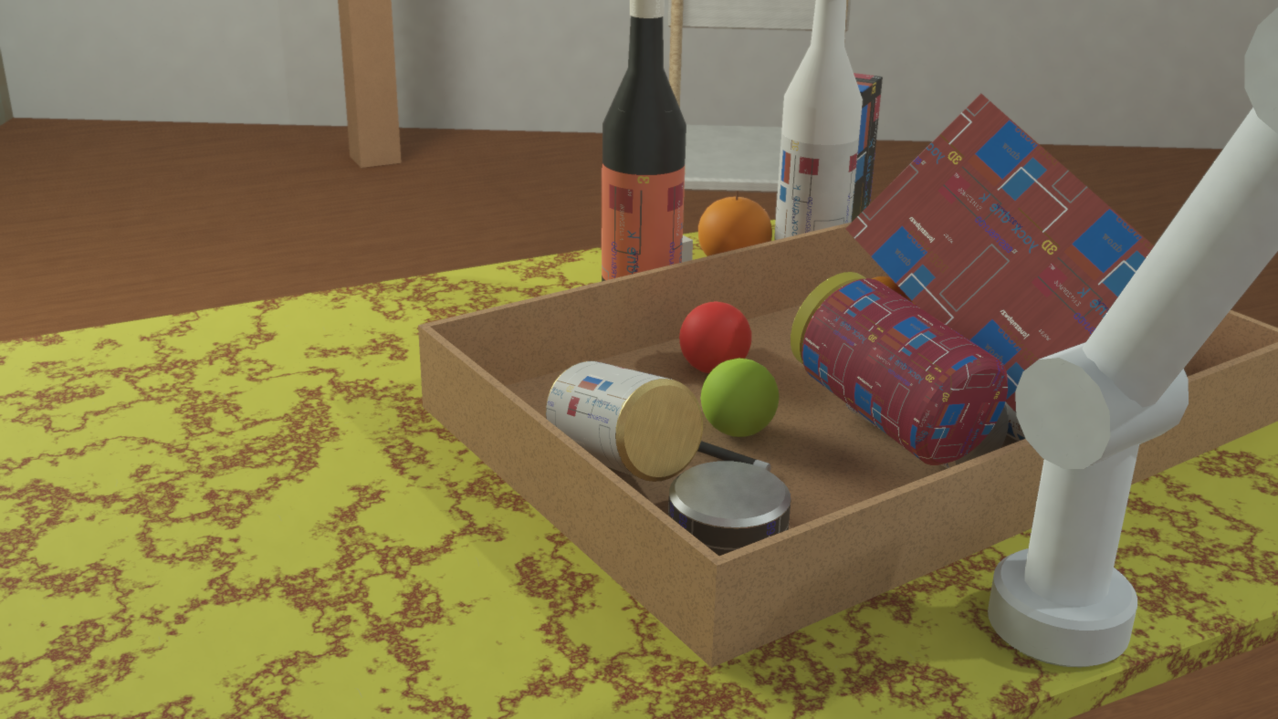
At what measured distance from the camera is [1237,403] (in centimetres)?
106.4

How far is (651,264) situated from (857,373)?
12.80 inches

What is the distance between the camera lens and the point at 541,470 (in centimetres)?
94.6

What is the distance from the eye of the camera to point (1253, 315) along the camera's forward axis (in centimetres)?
340.2

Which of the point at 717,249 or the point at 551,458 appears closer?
the point at 551,458

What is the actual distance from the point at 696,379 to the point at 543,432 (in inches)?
10.19

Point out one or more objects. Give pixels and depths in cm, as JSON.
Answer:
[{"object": "jar", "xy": [899, 367], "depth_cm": 92.6}, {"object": "box", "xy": [1000, 241], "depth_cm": 99.8}]

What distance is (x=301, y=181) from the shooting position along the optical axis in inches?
166.03

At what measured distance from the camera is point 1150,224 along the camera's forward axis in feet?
13.13

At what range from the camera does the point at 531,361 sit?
114.6cm

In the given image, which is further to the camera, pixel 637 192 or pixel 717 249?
pixel 717 249

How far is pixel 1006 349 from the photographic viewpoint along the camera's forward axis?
972 mm

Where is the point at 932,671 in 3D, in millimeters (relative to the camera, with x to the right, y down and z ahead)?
(179, 191, 813)

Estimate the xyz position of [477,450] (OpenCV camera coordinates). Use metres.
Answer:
(-0.125, 0.070, 1.033)

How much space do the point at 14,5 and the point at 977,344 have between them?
14.880 feet

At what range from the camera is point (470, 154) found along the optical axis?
4.50 metres

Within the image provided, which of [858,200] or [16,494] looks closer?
[16,494]

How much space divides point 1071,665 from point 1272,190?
32.2 cm
